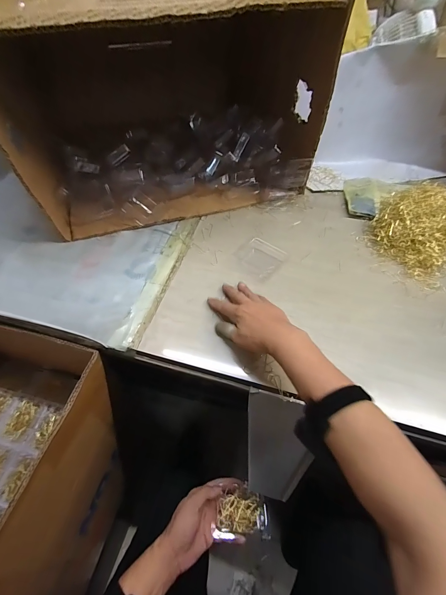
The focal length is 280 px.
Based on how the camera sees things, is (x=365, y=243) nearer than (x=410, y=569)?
No

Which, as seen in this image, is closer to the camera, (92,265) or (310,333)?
(310,333)

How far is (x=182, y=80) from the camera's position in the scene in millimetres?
768

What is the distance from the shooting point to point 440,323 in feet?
1.53

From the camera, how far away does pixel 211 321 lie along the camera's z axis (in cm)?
46.4

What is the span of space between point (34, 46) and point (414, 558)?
907 mm

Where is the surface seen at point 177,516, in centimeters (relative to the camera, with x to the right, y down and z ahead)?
(-6.5, 31.3, 40.3)

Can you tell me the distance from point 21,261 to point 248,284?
0.43m

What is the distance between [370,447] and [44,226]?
2.127 feet

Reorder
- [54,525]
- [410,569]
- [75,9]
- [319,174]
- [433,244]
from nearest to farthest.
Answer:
[410,569] < [75,9] < [54,525] < [433,244] < [319,174]

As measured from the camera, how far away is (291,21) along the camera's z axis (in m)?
0.54

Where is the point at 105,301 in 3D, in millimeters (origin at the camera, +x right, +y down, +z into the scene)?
(-200, 8, 482)

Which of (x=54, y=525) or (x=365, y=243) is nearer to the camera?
(x=54, y=525)

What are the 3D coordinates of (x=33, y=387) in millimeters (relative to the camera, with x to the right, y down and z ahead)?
(-402, 192, 600)

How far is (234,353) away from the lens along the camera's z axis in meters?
0.43

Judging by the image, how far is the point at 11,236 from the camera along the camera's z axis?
1.868 feet

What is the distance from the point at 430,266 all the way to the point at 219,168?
0.47m

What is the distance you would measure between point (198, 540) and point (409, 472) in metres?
0.33

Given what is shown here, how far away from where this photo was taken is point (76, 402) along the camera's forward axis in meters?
0.41

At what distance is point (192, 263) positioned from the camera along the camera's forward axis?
53.8 cm

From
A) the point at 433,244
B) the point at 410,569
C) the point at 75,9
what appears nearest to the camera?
the point at 410,569

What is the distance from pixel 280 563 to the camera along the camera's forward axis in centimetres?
84.1

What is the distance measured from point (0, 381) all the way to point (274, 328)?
0.61 metres
